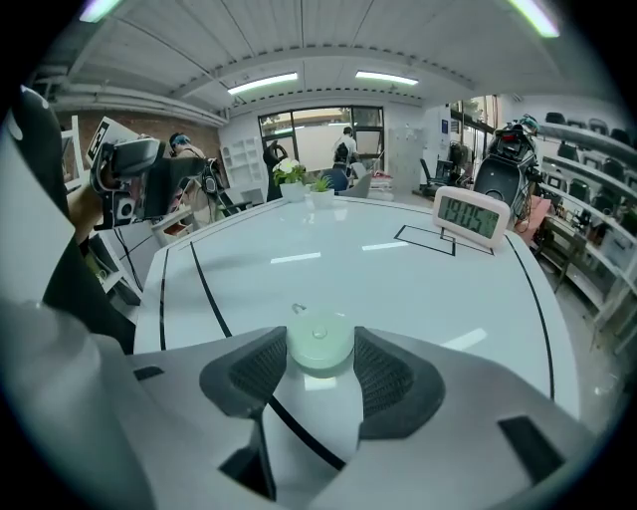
### Depth of the round tape measure at pixel [318, 337] from the viewer (millimetres)?
103 millimeters.

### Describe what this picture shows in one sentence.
A gripper holds a round pale green object over a white table with black lines, a digital clock and potted plants, in a workshop-like room with people and shelves in the background.

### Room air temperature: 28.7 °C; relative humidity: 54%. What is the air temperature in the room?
28.7 °C

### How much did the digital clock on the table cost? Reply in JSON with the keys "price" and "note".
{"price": null, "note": "The clock's price can't be told from the photo."}

### Calculate the distance from the surface at [234, 185] to the round tape measure at pixel [318, 337]. [millimetres]
4670 millimeters.

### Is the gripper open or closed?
The gripper is partly closed, with its jaws around an object.

